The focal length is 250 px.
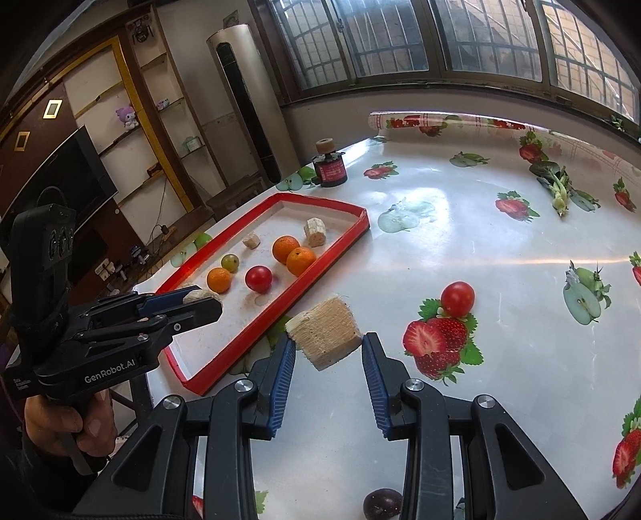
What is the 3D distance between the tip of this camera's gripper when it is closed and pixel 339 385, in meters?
0.09

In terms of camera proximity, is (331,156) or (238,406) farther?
(331,156)

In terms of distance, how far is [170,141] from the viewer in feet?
4.87

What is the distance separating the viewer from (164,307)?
16.9cm

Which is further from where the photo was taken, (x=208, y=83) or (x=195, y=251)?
(x=208, y=83)

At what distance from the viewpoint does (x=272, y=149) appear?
1.81 meters

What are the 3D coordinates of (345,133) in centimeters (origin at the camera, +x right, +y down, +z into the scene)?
(14.0, -107.2, 163.0)

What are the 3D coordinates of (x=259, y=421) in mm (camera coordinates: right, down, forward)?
(-22, 47, 68)

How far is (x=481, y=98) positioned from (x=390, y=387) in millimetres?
1402

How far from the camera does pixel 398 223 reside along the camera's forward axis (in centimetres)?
32.3

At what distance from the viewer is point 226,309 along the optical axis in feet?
0.96

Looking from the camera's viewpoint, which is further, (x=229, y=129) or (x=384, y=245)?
(x=229, y=129)

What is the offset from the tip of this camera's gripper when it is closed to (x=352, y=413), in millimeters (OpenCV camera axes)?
(19, 72, 44)

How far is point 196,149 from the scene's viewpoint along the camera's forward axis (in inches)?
65.12

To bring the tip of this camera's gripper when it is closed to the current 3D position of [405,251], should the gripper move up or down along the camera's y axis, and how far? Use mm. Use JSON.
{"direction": "up", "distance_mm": 65}

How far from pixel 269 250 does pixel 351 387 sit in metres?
0.23

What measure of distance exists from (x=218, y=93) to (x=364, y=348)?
2332 millimetres

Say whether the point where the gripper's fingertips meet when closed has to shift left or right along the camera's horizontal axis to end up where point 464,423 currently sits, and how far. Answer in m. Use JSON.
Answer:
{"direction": "right", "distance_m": 0.046}

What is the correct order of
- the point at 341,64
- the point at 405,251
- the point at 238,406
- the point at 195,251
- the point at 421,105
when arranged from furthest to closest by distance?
the point at 341,64
the point at 421,105
the point at 195,251
the point at 405,251
the point at 238,406

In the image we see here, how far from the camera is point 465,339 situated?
0.613 feet

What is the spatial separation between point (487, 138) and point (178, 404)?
665 millimetres

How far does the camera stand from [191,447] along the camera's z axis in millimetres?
62

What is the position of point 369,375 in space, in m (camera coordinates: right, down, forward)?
(0.019, 0.044, 0.101)

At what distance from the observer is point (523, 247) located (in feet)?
0.76

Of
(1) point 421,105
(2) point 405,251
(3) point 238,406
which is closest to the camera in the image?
(3) point 238,406

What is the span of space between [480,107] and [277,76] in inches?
65.15

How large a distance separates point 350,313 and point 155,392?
0.806 feet
